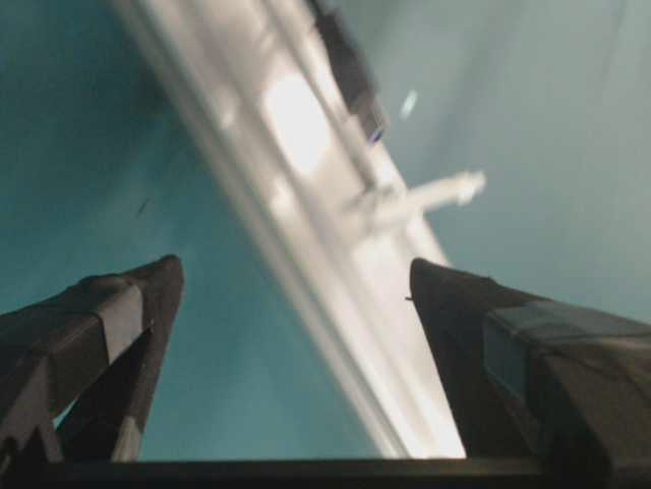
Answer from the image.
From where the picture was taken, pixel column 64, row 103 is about 23 centimetres away.
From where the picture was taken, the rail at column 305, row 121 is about 25 centimetres away.
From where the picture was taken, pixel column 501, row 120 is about 34 centimetres away.
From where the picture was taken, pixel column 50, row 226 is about 22 centimetres away.
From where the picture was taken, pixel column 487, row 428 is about 13 centimetres away.
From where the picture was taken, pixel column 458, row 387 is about 14 centimetres away.
